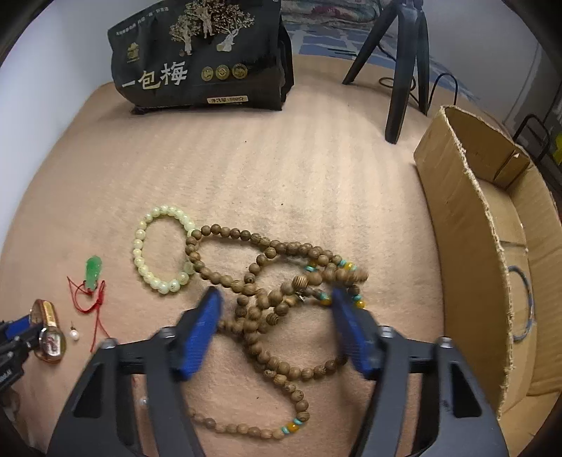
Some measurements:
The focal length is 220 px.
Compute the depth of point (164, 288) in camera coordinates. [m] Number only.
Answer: 0.117
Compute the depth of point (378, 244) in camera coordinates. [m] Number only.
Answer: 0.127
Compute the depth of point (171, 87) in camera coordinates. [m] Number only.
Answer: 0.184
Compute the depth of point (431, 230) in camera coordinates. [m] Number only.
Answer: 0.128
